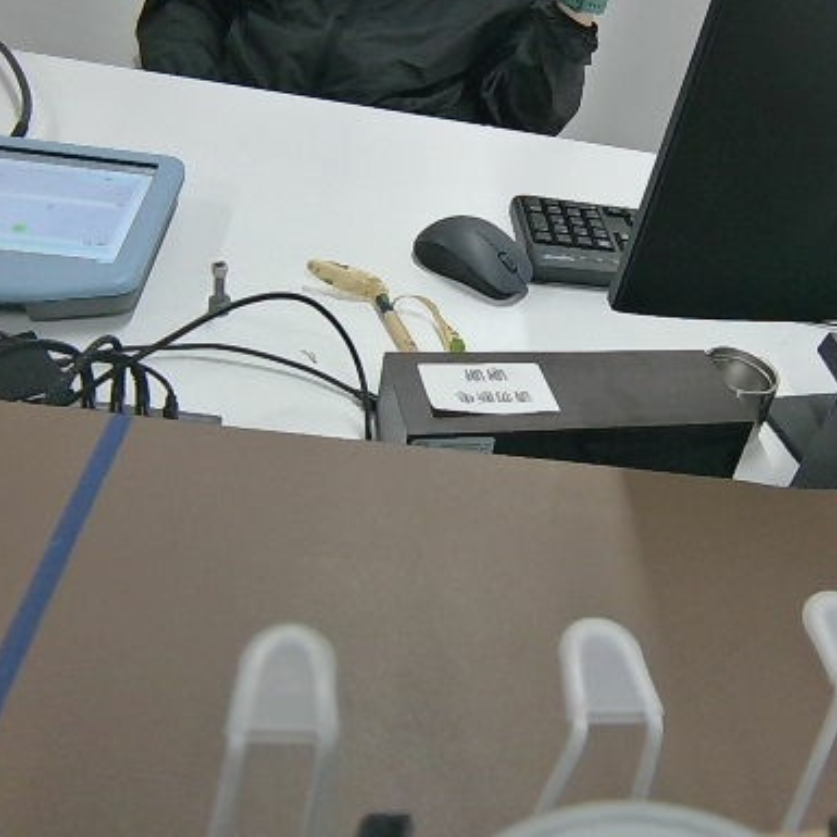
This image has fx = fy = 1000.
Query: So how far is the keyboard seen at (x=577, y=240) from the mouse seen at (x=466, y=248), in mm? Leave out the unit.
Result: 120
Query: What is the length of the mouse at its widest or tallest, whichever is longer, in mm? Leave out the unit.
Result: 98
